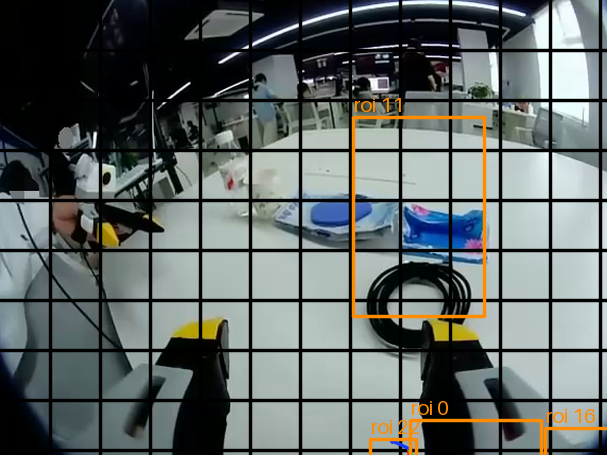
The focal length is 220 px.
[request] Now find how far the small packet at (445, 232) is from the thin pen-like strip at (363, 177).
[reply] 26.9 centimetres
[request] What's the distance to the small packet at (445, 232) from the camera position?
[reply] 27.2 centimetres
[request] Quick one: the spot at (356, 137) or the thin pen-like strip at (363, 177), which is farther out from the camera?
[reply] the spot at (356, 137)
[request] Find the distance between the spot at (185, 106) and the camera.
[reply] 429.3 centimetres
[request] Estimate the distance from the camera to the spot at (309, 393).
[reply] 15.9 centimetres
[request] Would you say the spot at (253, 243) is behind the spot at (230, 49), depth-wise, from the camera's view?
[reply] nope
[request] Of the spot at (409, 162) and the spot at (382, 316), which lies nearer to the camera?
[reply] the spot at (382, 316)
